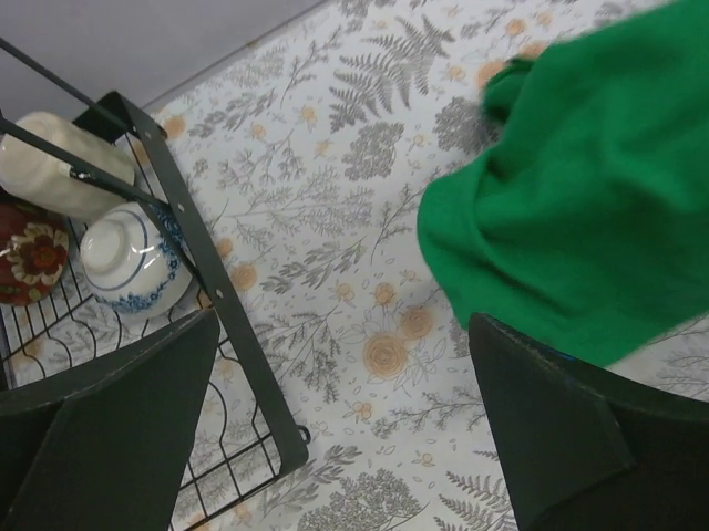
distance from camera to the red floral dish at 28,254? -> 17.3 inches.
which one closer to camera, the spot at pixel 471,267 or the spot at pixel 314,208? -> The spot at pixel 471,267.
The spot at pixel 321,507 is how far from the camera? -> 14.8 inches.
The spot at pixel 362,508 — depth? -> 14.5 inches.
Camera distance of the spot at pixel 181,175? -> 18.9 inches.
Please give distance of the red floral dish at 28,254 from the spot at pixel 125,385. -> 17.8 inches.
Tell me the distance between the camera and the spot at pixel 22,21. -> 15.5 inches.
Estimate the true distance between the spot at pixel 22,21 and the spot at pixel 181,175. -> 7.4 inches.
